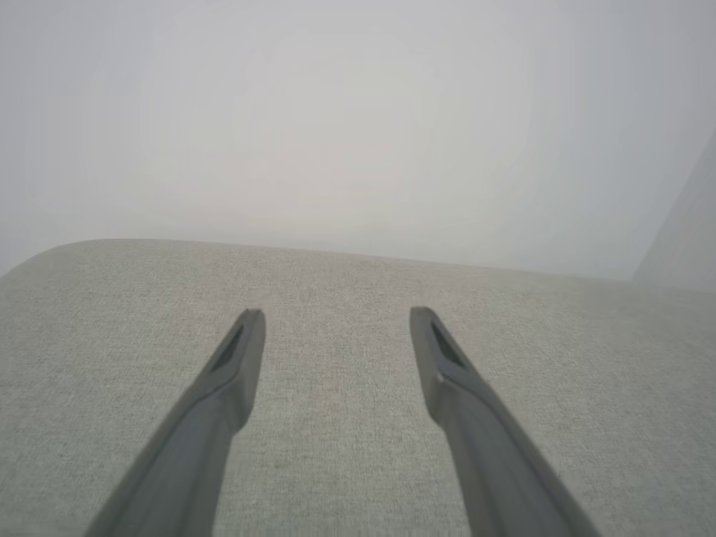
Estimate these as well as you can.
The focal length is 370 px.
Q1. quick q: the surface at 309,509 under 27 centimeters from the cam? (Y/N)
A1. Y

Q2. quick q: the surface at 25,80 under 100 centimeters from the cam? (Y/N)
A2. Y

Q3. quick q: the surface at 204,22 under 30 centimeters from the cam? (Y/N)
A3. N

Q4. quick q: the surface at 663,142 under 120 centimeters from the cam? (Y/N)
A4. Y

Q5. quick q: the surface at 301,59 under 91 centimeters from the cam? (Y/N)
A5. Y

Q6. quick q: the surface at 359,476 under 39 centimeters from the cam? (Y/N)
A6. Y

